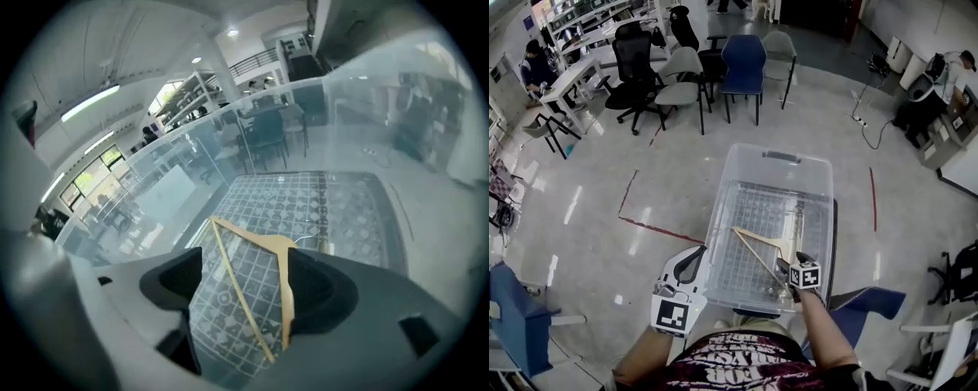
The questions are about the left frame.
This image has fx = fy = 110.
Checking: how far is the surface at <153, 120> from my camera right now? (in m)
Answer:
I'd estimate 4.217 m.
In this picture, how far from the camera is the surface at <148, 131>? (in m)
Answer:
The camera is 1.981 m from the surface at <148, 131>.
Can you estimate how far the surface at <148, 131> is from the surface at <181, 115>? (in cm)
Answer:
Approximately 85.3 cm.
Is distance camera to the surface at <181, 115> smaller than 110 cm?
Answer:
no
